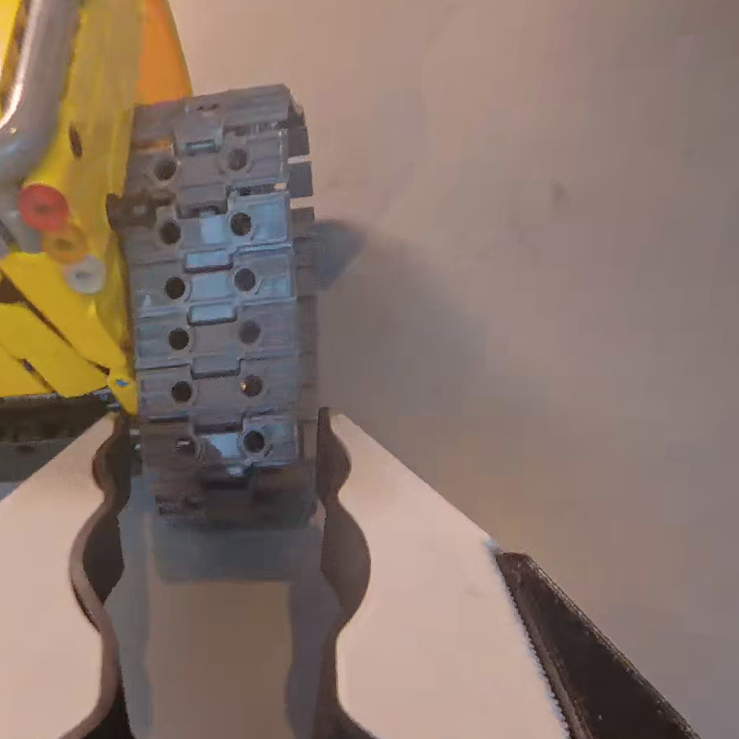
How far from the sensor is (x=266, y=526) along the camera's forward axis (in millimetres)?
161

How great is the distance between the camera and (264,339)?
0.144 metres

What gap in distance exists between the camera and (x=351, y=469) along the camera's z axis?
0.381 ft

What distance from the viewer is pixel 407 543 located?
0.320 ft

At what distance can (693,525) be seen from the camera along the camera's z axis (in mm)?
185

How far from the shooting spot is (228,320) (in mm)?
144

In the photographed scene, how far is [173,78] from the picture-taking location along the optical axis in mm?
187

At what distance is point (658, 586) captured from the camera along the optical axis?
176mm
